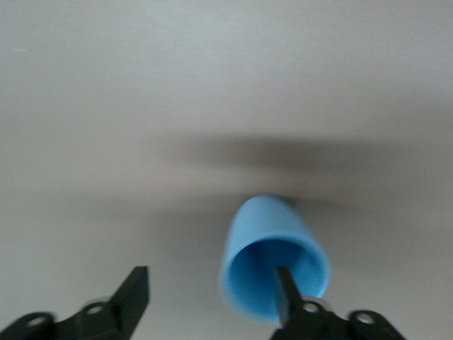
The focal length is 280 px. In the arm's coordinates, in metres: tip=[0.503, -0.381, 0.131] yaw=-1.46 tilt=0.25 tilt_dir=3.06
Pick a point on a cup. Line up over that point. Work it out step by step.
Cup: at (265, 229)
Where the gripper would land: (224, 190)
Gap right in the image ≈ 0.037 m
Gap up in the image ≈ 0.001 m
Image right, in the arm's axes = (cos(yaw), sin(yaw)) = (cos(-1.46), sin(-1.46)) = (0.111, -0.994)
Image up, in the arm's axes = (-sin(yaw), cos(yaw)) = (0.994, 0.111)
Move = gap right × image right + gap up × image up = 0.037 × (0.111, -0.994) + 0.001 × (0.994, 0.111) = (0.005, -0.037) m
Target = tip + move = (0.503, -0.381) + (0.005, -0.037) = (0.508, -0.418) m
Length of the move = √(0.005² + (-0.037)²) = 0.037 m
Lined up before the move (within 0.02 m)? 0.037 ≥ 0.02, so no
